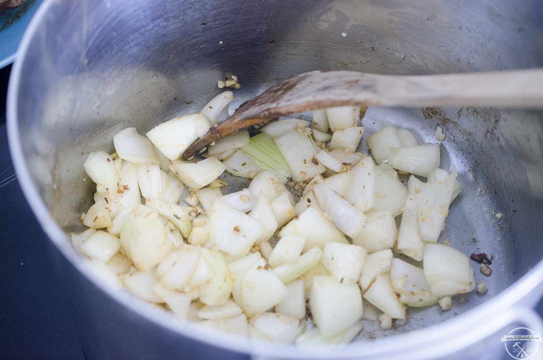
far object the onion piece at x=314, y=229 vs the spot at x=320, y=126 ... the spot at x=320, y=126
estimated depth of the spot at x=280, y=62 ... 28.1 cm
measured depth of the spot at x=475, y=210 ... 25.7 cm
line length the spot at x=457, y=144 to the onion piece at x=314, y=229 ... 10.5 cm
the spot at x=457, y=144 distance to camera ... 27.2 cm
